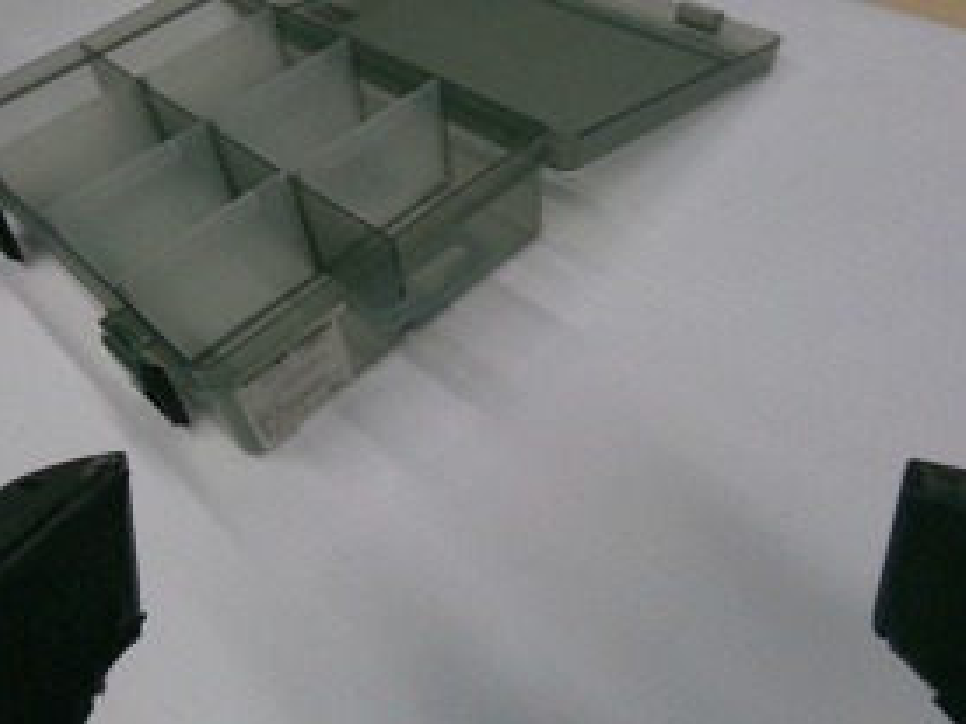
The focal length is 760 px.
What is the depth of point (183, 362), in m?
0.195
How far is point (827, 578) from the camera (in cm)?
17.9
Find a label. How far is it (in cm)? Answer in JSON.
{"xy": [309, 375], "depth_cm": 21.6}
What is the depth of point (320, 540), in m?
0.204
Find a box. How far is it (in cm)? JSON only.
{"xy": [390, 124], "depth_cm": 24.9}
